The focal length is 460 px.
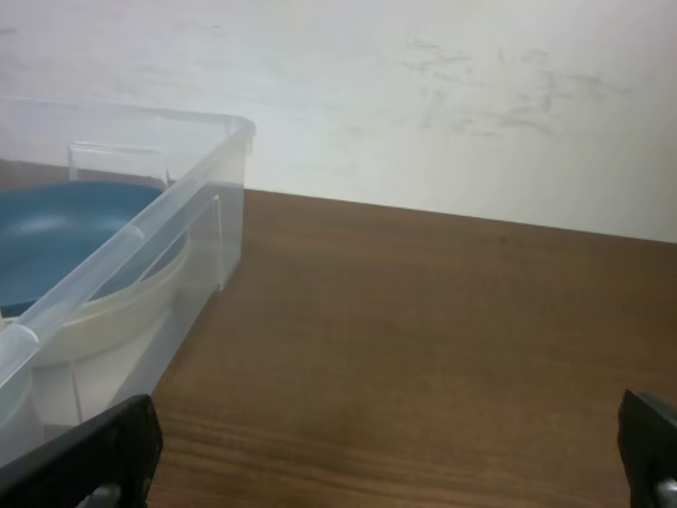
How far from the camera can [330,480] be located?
0.268m

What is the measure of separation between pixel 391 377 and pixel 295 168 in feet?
1.206

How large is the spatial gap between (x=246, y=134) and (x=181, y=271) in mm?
139

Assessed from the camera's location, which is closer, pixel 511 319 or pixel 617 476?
pixel 617 476

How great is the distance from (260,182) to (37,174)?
0.835 ft

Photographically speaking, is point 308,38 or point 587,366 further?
point 308,38

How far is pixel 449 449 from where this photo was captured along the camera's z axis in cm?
28.7

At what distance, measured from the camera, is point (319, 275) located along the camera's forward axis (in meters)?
0.461

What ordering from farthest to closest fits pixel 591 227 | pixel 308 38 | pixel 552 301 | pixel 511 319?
pixel 591 227, pixel 308 38, pixel 552 301, pixel 511 319

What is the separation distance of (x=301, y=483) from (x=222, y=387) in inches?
3.73

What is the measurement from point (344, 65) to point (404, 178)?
0.524 feet

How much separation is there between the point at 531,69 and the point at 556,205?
0.179 meters

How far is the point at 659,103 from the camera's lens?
504mm

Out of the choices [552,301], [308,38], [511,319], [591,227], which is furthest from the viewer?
[591,227]

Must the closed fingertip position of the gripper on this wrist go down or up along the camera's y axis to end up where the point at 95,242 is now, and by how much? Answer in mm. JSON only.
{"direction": "up", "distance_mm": 45}

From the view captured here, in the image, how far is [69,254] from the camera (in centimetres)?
42.5

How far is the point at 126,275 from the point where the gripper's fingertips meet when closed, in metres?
0.174

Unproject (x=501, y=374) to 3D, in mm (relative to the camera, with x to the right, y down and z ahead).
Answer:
(128, 94, 348)

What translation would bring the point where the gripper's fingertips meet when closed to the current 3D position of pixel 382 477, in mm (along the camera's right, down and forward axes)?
(19, 98, 175)

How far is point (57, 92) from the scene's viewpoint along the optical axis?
63.8 centimetres

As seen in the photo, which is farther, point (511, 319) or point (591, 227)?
point (591, 227)

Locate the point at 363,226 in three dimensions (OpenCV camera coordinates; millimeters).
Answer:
(32, -34, 564)

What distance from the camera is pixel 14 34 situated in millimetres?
610

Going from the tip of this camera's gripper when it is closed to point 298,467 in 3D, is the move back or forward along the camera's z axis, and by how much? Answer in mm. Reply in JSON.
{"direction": "forward", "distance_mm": 180}

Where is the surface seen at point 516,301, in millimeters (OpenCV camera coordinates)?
(177, 47, 438)

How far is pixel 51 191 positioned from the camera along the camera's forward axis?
1.417ft

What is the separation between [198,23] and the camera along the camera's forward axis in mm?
561
